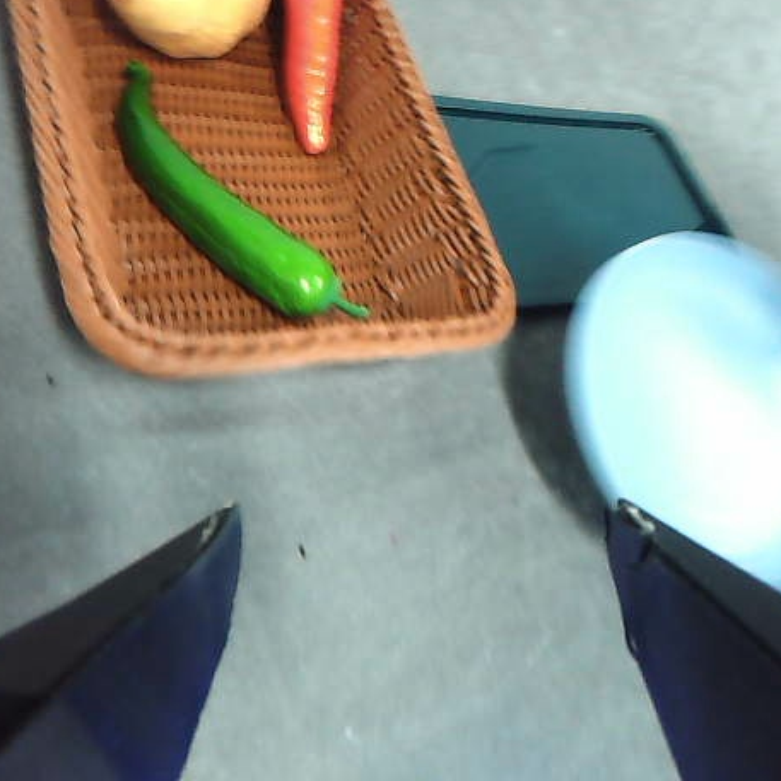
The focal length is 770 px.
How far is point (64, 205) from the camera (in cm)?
28.4
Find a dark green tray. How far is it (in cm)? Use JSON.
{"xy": [569, 193], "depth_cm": 52.7}
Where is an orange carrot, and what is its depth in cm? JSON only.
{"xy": [313, 45], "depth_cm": 41.3}
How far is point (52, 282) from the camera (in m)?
0.334
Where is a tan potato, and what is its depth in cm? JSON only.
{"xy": [187, 2], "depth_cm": 37.0}
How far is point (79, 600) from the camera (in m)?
0.096
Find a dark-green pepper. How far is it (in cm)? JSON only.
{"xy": [219, 223], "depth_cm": 34.1}
